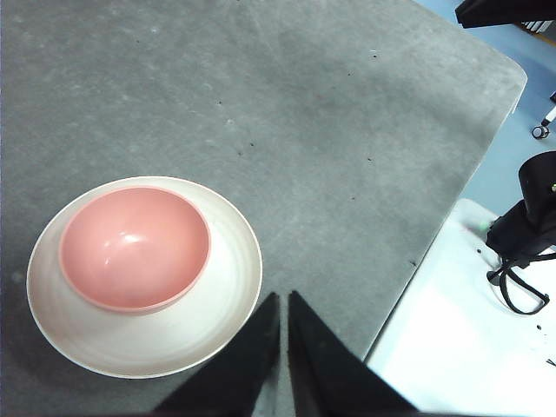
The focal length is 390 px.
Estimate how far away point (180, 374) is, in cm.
34.2
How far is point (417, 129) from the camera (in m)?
0.62
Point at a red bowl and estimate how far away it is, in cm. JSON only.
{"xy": [134, 248], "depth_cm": 38.6}
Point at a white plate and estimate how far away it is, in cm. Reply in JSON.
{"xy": [228, 291], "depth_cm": 38.5}
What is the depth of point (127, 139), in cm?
46.7
